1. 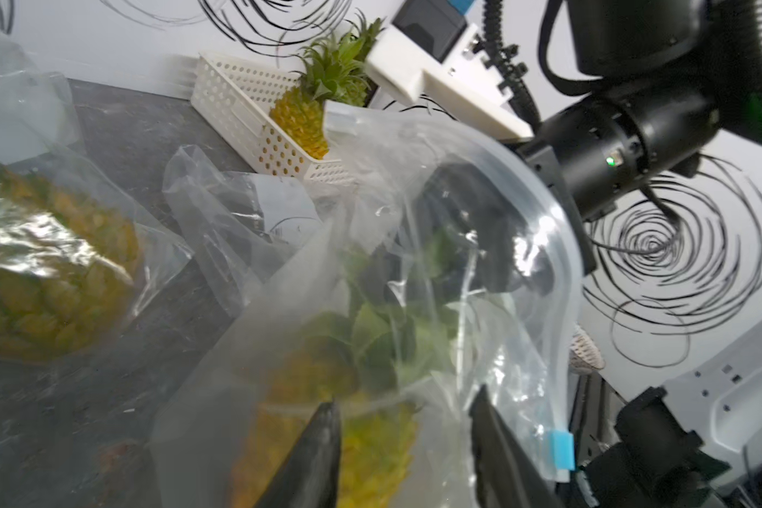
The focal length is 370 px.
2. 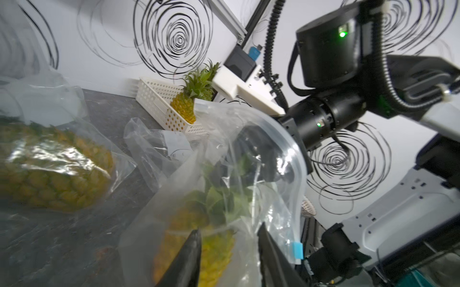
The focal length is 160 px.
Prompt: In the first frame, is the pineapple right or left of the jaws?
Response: left

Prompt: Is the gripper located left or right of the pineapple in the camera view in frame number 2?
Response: right

